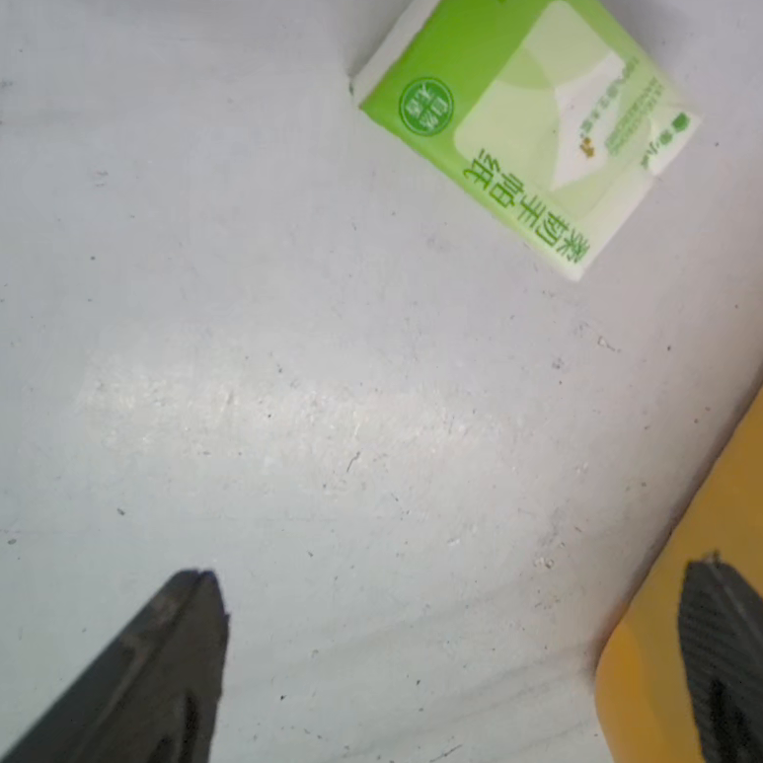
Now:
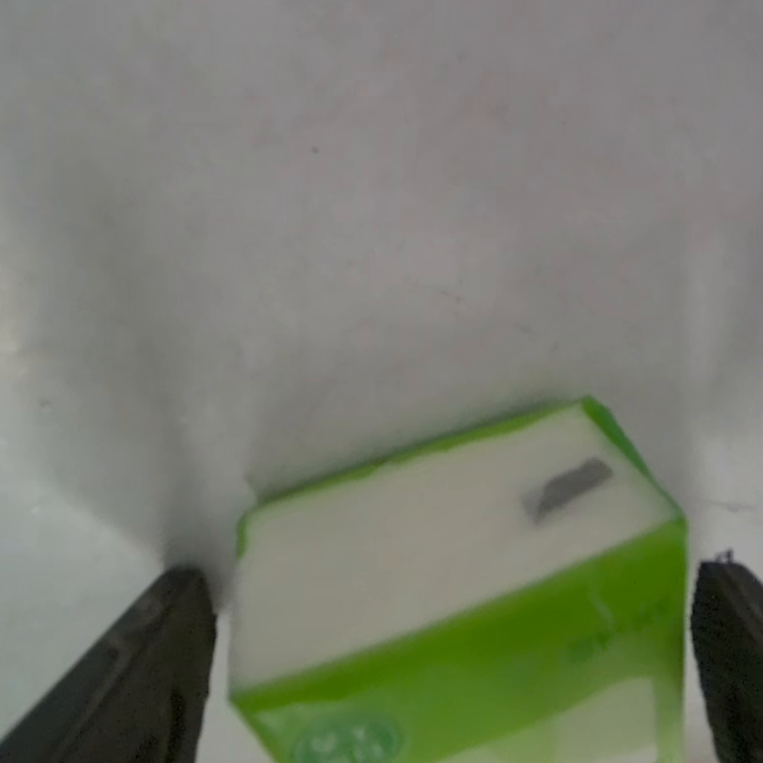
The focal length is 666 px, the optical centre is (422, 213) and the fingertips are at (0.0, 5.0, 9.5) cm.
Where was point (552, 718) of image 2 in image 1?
[521, 45]
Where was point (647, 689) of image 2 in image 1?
[567, 8]
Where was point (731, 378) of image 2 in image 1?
out of view
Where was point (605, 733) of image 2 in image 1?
[569, 50]
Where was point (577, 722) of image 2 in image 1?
[540, 44]
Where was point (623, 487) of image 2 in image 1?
out of view
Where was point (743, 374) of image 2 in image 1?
out of view
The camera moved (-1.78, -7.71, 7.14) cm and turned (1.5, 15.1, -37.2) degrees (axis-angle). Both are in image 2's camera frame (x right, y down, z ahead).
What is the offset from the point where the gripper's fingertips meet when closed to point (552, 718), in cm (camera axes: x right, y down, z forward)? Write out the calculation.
In image 1: (521, 45)
Lens distortion: small
Corrected for the turn = (521, 45) rotated by (-1.5, -15.1, 37.2) degrees = (430, 103)
Parallax in y = 103 - 718 = -615 px
Pixels from centre = 103 - 213 = -110 px
Depth = (focal length * move down - pixels from centre * move ahead) / parallax = (666 * (-7.71) - (-110) * 7.14) / (-615) = (-5134.86 - (-785.4)) / (-615) = -4349.46 / (-615) = 7.1 cm
Right of the camera ~ 1.4 cm
Down from the camera ~ 5.0 cm
Offset = (right, down, depth) - fingertips = (1.4, 5.0, 7.1) - (0.0, 5.0, 9.5) = (1.4, 0.0, -2.4) cm
If I closed now, would that point be between the fingertips? maybe
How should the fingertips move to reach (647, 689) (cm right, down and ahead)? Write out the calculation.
In image 1: (567, 8)
Lens distortion: small, but non-square pixels can throw off triangulation
Depth ~ 7.9 cm
Right of the camera ~ 2.6 cm
Down from the camera ~ 5.3 cm
Offset = (right, down, depth) - fingertips = (2.6, 5.3, 7.9) - (0.0, 5.0, 9.5) = (2.6, 0.3, -1.6) cm
If I closed now, would that point be between the fingertips? maybe
